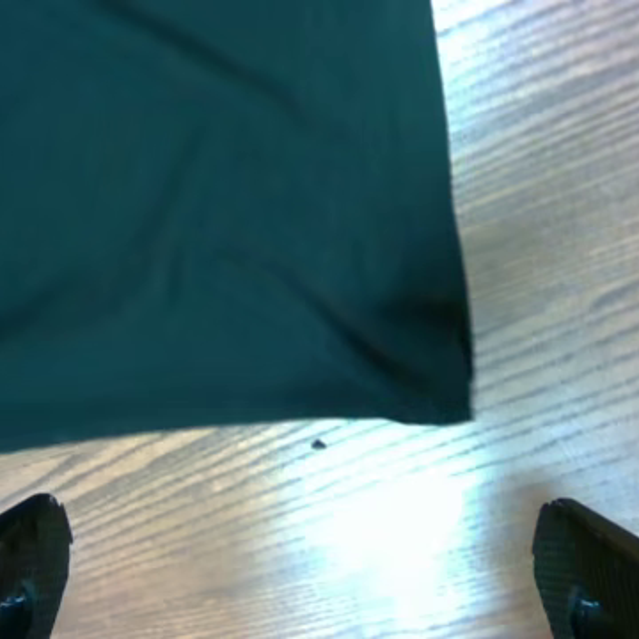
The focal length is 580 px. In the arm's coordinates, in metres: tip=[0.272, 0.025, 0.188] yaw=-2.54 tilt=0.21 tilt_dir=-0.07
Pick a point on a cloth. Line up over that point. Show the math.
Cloth: pixel (98, 220)
Going straight down, the gripper lands at: (369, 270)
Gap right in the picture ≈ -0.141 m
Gap up in the picture ≈ 0.021 m
Picture right, in the arm's axes = (cos(yaw), sin(yaw)) = (cos(-2.54), sin(-2.54)) = (-0.824, -0.566)
Picture up, in the arm's axes = (-sin(yaw), cos(yaw)) = (0.566, -0.824)
Move = gap right × picture right + gap up × picture up = -0.141 × (-0.824, -0.566) + 0.021 × (0.566, -0.824) = (0.128, 0.063) m
Goal = tip + move = (0.272, 0.025) + (0.128, 0.063) = (0.400, 0.088) m
Length of the move = √(0.128² + 0.063²) = 0.143 m
Lined up before the move (within 0.02 m)? 0.143 ≥ 0.02, so no
